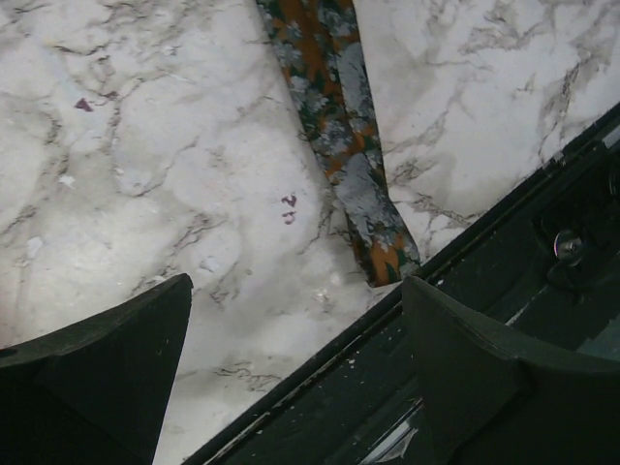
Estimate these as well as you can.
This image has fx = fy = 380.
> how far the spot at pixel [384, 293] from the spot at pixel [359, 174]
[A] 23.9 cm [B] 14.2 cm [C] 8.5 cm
[C] 8.5 cm
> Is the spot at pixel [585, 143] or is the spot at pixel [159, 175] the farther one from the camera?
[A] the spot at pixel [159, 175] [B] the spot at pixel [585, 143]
[B] the spot at pixel [585, 143]
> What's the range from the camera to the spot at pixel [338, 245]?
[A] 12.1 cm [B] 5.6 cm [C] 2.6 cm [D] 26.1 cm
[D] 26.1 cm
